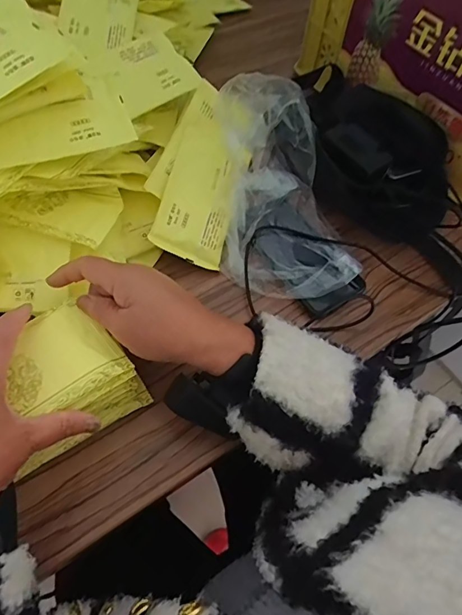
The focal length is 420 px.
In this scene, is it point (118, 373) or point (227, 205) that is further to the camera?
point (227, 205)

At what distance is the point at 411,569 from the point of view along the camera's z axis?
0.675 ft

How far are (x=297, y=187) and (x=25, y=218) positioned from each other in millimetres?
289

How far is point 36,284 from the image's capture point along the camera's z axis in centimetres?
39.7

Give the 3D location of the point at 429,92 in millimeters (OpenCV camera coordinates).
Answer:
(242, -262, 517)

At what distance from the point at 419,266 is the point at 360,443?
0.27 metres

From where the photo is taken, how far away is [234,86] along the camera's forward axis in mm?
499

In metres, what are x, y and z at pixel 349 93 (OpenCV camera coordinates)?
(0.150, -0.270, 0.536)

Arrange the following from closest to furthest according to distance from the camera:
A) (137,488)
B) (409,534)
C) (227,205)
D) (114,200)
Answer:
(409,534)
(137,488)
(114,200)
(227,205)

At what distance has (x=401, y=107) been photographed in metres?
0.51

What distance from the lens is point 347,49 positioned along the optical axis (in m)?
0.58

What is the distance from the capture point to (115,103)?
1.307ft

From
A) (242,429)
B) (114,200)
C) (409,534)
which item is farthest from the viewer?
(114,200)

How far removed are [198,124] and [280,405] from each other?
13.38 inches

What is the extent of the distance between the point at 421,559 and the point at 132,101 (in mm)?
430

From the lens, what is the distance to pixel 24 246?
399mm

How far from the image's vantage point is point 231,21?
774 mm

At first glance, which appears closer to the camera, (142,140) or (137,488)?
(137,488)

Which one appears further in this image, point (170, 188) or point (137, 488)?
point (170, 188)

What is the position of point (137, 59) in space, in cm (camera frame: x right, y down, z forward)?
(-10.6, -27.9, 47.7)

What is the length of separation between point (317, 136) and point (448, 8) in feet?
0.77

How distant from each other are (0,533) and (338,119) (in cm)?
58.3

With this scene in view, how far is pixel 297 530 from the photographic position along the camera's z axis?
29.6cm
